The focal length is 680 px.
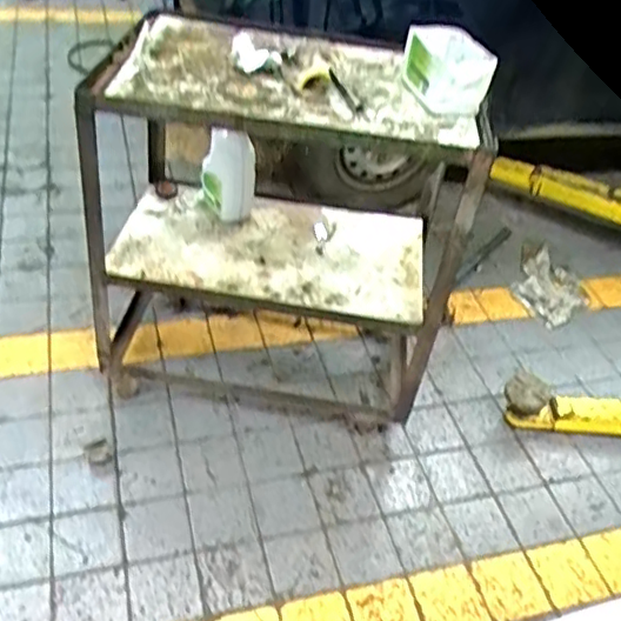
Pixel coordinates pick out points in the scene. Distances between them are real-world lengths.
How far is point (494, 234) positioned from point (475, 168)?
4.576 feet

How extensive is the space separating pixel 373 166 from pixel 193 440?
1.27 m

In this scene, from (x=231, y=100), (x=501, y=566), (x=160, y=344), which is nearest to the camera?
(x=231, y=100)

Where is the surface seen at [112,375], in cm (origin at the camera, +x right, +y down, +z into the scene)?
(-52.8, 17.4, 180.9)

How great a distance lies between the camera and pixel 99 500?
5.345ft

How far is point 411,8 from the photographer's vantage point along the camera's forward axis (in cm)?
252.8

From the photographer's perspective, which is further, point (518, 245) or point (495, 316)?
point (518, 245)

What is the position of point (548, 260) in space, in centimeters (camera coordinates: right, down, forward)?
(89.6, -18.8, 258.1)

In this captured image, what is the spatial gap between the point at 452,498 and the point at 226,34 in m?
1.26

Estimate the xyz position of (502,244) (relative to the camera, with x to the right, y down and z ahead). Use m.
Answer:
(0.750, -0.259, 2.674)

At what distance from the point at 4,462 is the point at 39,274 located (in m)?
0.66

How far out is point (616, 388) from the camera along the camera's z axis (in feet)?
7.15

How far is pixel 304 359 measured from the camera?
205.2 centimetres

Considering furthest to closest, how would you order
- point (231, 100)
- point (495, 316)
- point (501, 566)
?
point (495, 316)
point (501, 566)
point (231, 100)

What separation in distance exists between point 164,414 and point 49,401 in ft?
1.06

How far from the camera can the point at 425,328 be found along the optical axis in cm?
159.4

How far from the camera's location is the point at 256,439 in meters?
1.80

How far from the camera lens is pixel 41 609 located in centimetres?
140.8

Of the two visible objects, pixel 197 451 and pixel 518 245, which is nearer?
pixel 197 451

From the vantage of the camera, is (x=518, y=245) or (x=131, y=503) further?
(x=518, y=245)

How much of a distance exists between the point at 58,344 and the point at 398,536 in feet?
3.65

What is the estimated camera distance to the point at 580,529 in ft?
5.64

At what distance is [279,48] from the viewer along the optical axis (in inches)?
60.81
